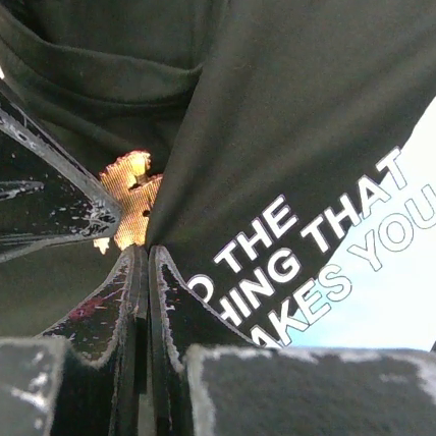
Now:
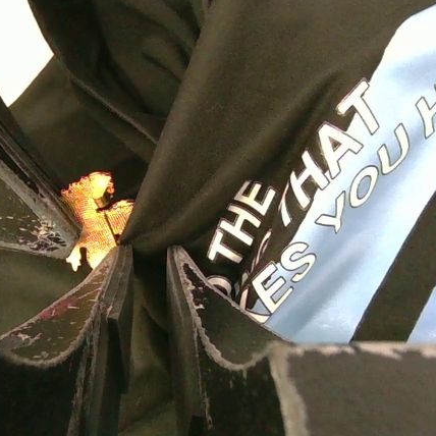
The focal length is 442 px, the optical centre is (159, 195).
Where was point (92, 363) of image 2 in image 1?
on the gripper
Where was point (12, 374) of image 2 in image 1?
on the gripper
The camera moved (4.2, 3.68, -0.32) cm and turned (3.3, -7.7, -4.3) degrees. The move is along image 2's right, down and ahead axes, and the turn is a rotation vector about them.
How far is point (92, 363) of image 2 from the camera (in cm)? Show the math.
Match in image 1: it moves with the camera, so can't triangulate
Depth ≈ 7.4 cm
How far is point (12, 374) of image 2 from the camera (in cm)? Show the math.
Match in image 1: it moves with the camera, so can't triangulate
Depth ≈ 4.1 cm
